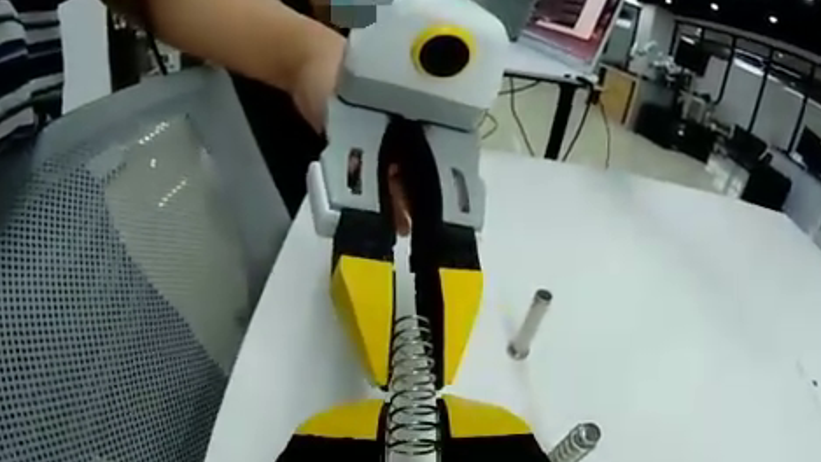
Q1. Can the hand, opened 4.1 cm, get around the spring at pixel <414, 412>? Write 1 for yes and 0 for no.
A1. 1

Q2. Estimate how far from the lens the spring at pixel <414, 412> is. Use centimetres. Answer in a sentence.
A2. The z-distance from the camera to the spring at pixel <414, 412> is 11.6 cm.

